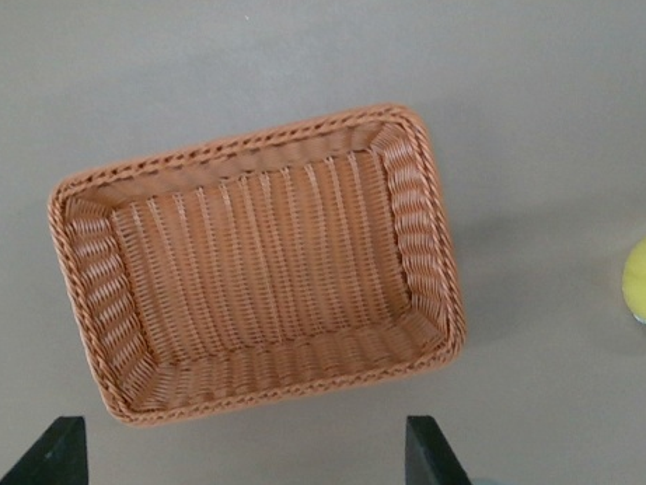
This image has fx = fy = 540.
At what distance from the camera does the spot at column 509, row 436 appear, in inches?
Maybe 23.3 in.
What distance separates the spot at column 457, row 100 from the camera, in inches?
20.8 in or so.
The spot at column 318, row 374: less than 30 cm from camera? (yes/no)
no
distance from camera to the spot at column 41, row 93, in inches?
Estimated at 19.9 in.
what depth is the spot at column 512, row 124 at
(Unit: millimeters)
The depth is 535 mm.
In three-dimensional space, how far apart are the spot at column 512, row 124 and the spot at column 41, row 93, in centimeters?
Around 46.0 cm.
